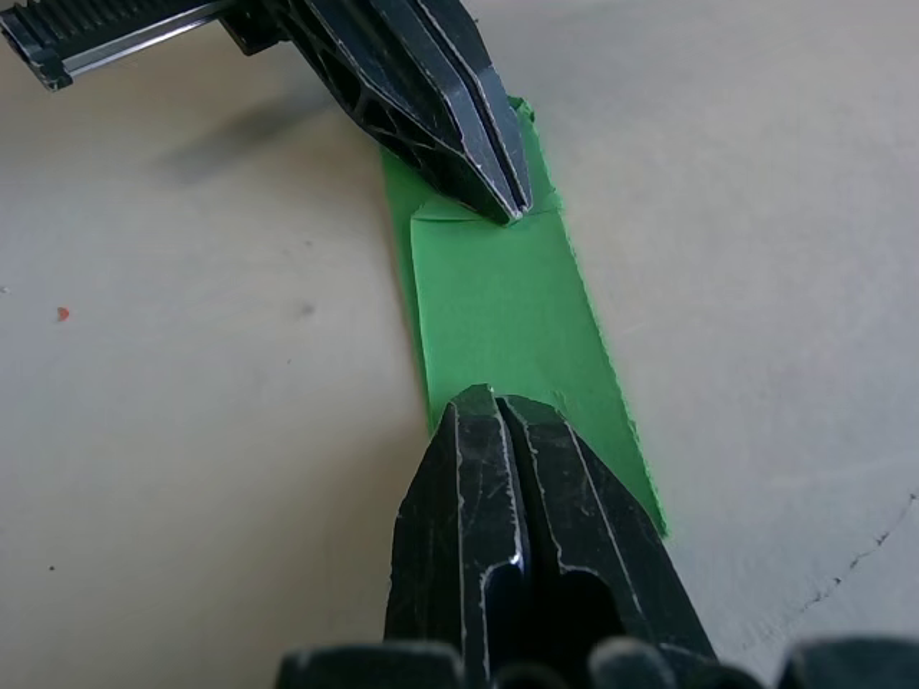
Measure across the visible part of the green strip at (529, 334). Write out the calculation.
Physical span ≈ 3.6 cm
Opposite edges: (421, 370), (593, 314)
Span in pixels = sqrt((593 - 421)^2 + (370 - 314)^2) = 181 px
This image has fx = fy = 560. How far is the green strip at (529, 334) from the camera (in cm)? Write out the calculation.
Depth = focal length * physical span / span in pixels = 560 * 3.6 / 181 = 11.1 cm
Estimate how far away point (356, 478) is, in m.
0.100
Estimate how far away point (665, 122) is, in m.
0.140
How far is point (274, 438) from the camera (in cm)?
10.4
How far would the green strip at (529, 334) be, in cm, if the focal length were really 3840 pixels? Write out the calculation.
Depth = focal length * physical span / span in pixels = 3840 * 3.6 / 181 = 76.4 cm
